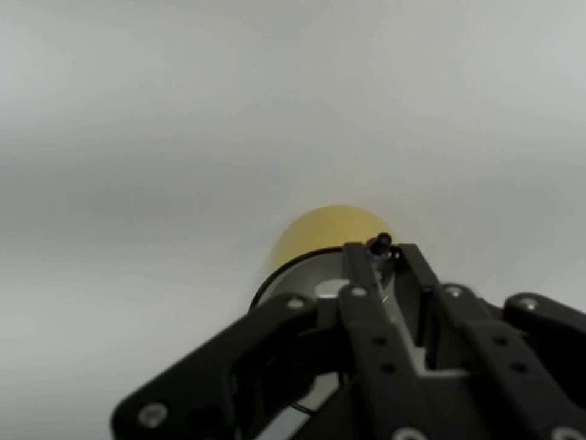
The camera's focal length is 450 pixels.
[request] Do you think point column 549, row 305 or point column 137, row 398 is closer to the camera?
[reply] point column 137, row 398
[request] Do you think point column 495, row 263 or point column 183, row 417 is closer to the camera?
[reply] point column 183, row 417
[request] Do you think point column 246, row 302 or point column 45, row 75 is closer to the camera?
[reply] point column 45, row 75
[request] depth from camera for point column 349, row 36
A rough figure will do.
[reply] 246 millimetres
[request] dist point column 495, row 263 to point column 349, row 36? A rough figure will do.
[reply] 169 millimetres
[request] For the log: distance between point column 137, row 398 and point column 183, row 417? A rough figure will do.
[reply] 12 millimetres
[request] Distance of point column 45, row 75 relative to point column 549, row 305? A rough figure will do.
[reply] 273 millimetres
